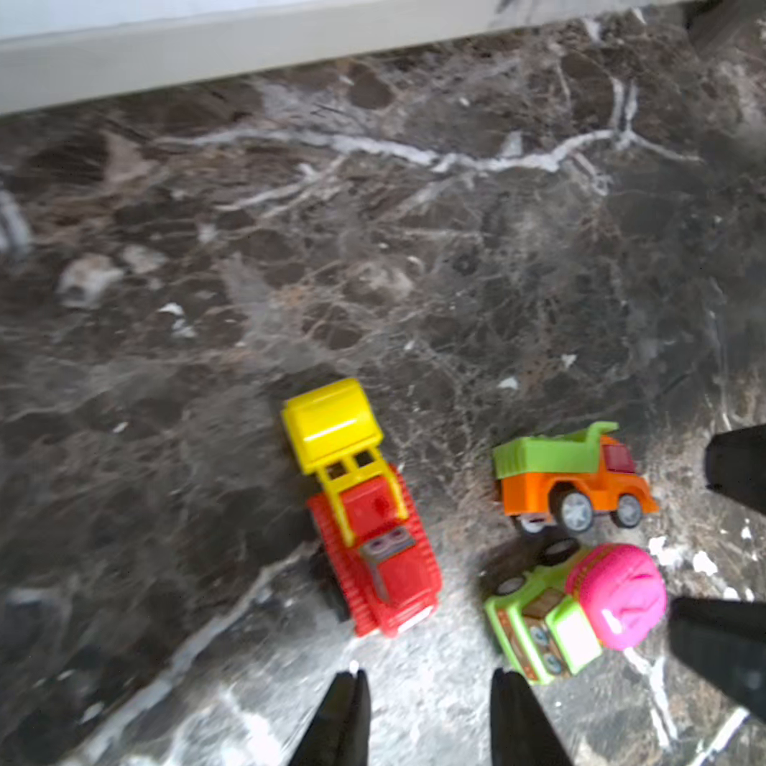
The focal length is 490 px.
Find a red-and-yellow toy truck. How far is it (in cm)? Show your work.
Position in the image: (366, 519)
Edges: (317, 389), (407, 627)
Apparent size = √((407 - 317)² + (627 - 389)²) = 254 px
Real size ≈ 6.7 cm
Depth = focal length × real size / apparent size = 490 × 6.7 / 254 = 12.9 cm
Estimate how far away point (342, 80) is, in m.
0.173
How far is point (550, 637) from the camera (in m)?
0.147
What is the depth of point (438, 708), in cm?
16.1
